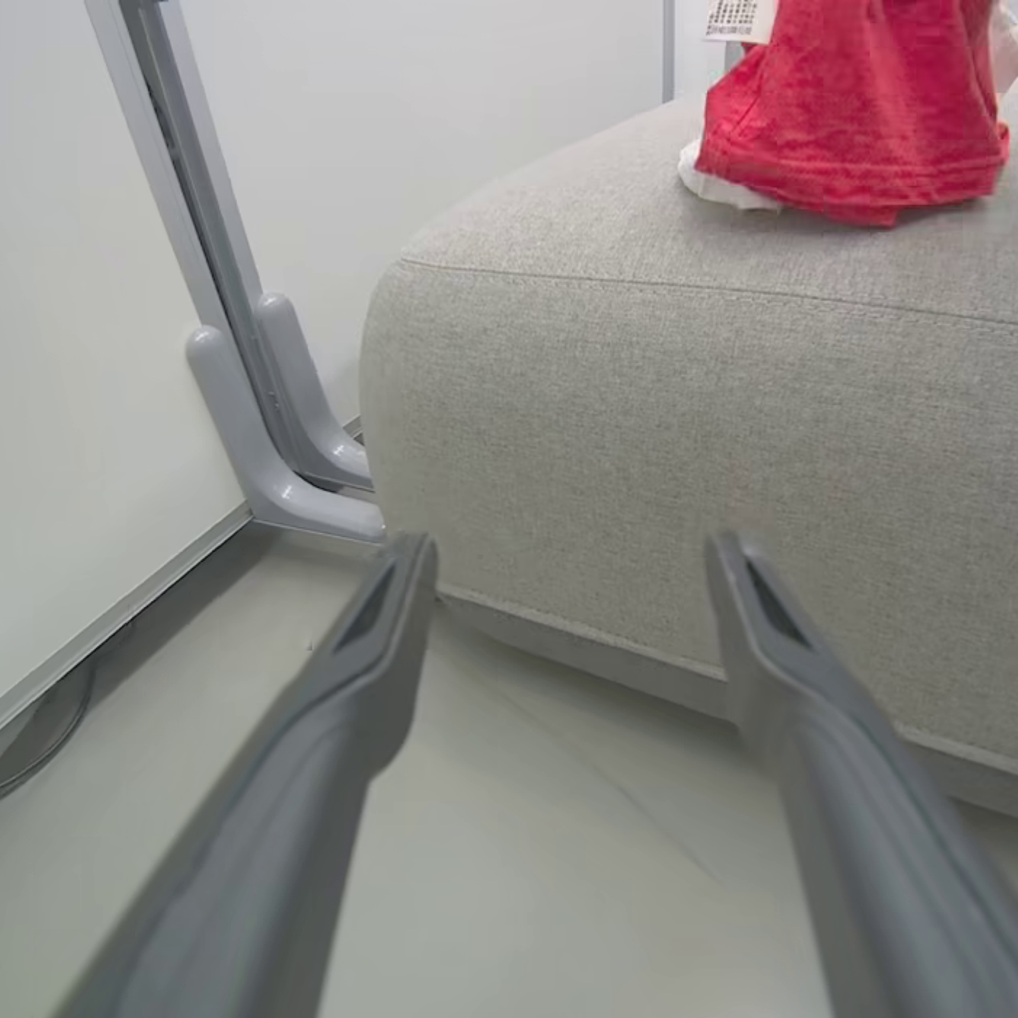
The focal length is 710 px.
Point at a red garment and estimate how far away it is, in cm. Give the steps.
Position in the image: (853, 113)
Edges: (706, 113), (996, 113)
Apparent span = 996 - 706 = 290 px
Physical span ~ 12.1 cm
Distance = focal length * physical span / apparent span = 710 * 12.1 / 290 = 29.6 cm
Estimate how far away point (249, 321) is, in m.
0.623
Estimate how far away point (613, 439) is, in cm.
35.1
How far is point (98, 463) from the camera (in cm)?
51.6
